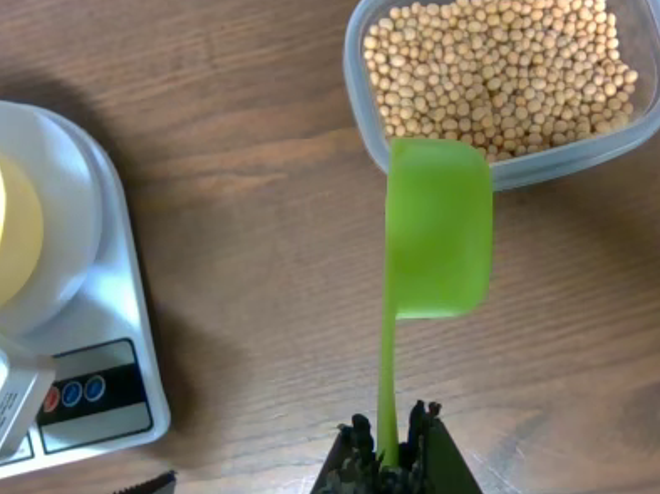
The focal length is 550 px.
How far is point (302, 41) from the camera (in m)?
0.351
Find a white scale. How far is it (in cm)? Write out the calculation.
Position in the image: (74, 315)
Edge pixels: (53, 115), (67, 461)
Size in pixels = sqrt((67 - 53)^2 + (461 - 115)^2) = 346 px
Actual size ≈ 20.2 cm
Depth = focal length * actual size / size in pixels = 550 * 20.2 / 346 = 32.1 cm
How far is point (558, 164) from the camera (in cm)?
26.3
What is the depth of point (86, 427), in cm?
31.3
